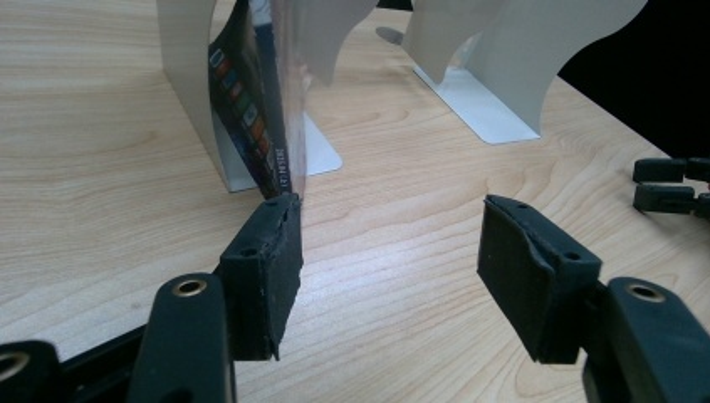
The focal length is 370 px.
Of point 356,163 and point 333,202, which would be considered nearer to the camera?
point 333,202

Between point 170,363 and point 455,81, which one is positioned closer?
point 170,363

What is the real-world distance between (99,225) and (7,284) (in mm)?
40

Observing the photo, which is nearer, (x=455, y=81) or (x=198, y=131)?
(x=198, y=131)

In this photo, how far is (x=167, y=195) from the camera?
7.83 inches

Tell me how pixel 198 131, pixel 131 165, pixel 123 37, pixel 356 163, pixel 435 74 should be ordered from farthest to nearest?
pixel 435 74 → pixel 123 37 → pixel 356 163 → pixel 198 131 → pixel 131 165

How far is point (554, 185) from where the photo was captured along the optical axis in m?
0.326

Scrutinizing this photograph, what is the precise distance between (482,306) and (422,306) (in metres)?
0.039

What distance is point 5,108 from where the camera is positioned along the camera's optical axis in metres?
0.207

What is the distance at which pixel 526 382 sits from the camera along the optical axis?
18.5cm

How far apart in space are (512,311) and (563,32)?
1.170ft

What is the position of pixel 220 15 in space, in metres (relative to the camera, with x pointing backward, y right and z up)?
(-0.359, -0.133, 0.184)

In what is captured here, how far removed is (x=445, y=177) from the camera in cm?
28.5

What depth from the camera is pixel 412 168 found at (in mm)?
280

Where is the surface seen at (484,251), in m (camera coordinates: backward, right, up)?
(-0.098, 0.035, -0.013)

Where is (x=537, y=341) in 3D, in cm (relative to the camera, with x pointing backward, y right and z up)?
(-7.3, 3.7, -2.8)

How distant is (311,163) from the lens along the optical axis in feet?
0.820

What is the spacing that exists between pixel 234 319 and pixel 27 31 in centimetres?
31.5

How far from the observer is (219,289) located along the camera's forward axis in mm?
66

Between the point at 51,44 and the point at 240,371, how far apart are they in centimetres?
26.9

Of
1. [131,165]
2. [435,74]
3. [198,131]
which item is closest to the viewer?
[131,165]

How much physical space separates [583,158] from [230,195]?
357 millimetres

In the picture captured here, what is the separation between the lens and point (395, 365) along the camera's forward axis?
17.1cm
